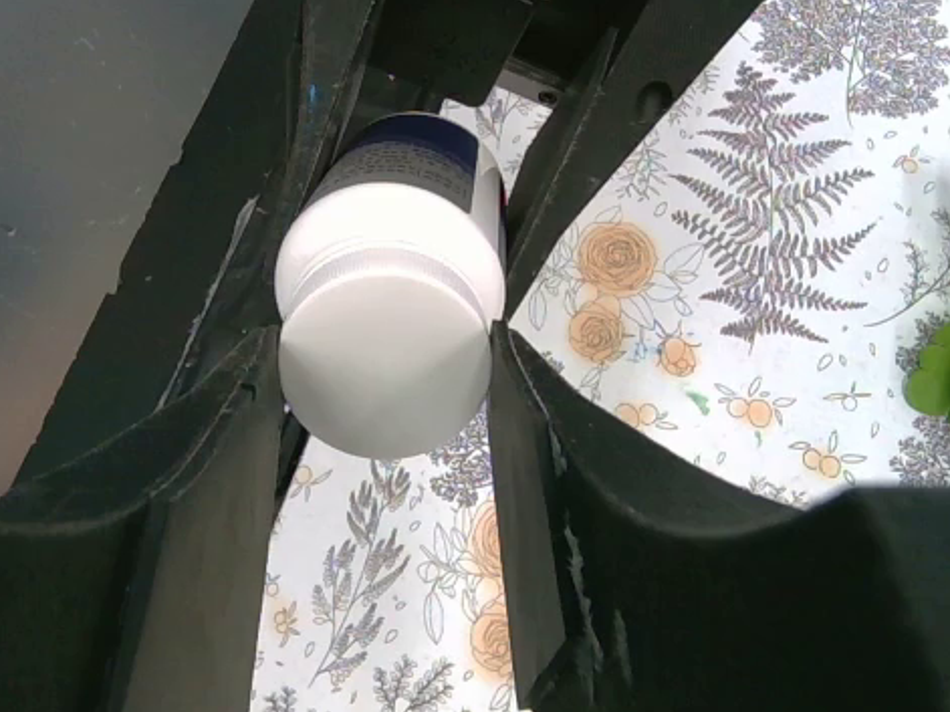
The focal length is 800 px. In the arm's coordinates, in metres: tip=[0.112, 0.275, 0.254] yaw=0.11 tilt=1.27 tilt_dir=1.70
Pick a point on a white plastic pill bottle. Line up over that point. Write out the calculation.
White plastic pill bottle: pixel (388, 269)
Spot straight below the gripper: (388, 348)
Gap right in the image ≈ 0.001 m
Gap up in the image ≈ 0.010 m
Image right, in the arm's axes = (cos(yaw), sin(yaw)) = (cos(0.11), sin(0.11)) = (0.994, 0.110)
Image up, in the arm's axes = (-sin(yaw), cos(yaw)) = (-0.110, 0.994)
Move = gap right · image right + gap up · image up = 0.001 · (0.994, 0.110) + 0.010 · (-0.110, 0.994) = (0.000, 0.010) m
Goal = tip + move = (0.112, 0.275) + (0.000, 0.010) = (0.112, 0.285) m
Distance to move = √(0.000² + 0.010²) = 0.010 m
Lined up before the move (within 0.02 m)? 0.010 < 0.02, so yes
